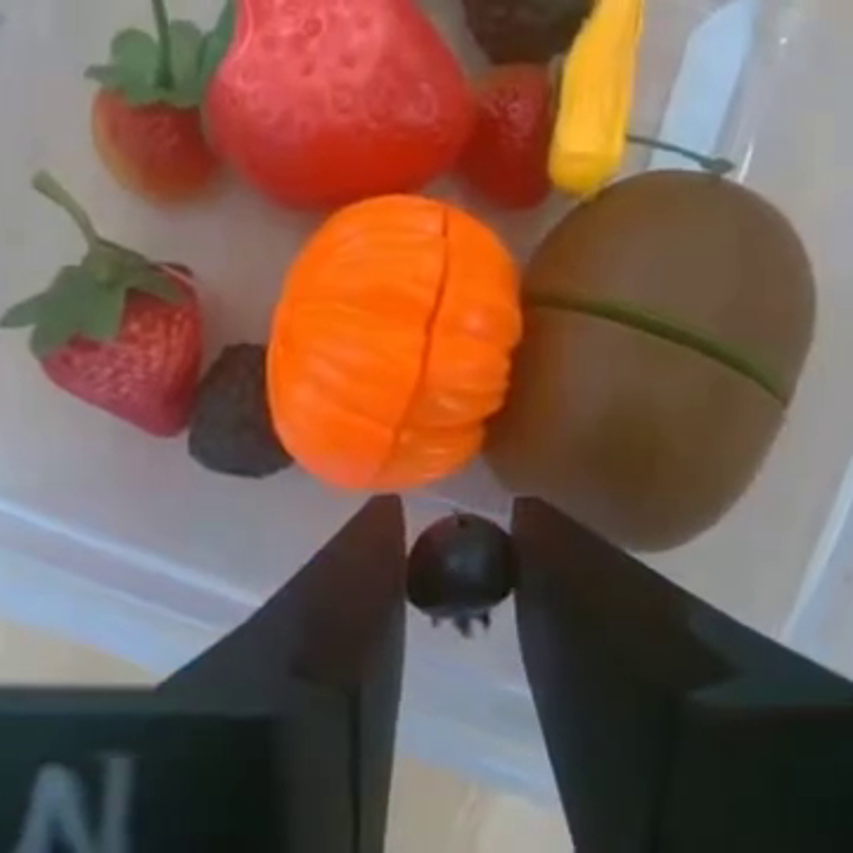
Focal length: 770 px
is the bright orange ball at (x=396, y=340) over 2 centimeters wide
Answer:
Yes.
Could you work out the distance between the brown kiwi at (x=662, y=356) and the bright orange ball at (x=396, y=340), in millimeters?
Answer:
43 millimeters.
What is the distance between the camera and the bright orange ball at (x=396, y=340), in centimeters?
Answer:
12.3 centimeters.
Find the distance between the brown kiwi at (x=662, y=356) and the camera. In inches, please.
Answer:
4.8 inches.
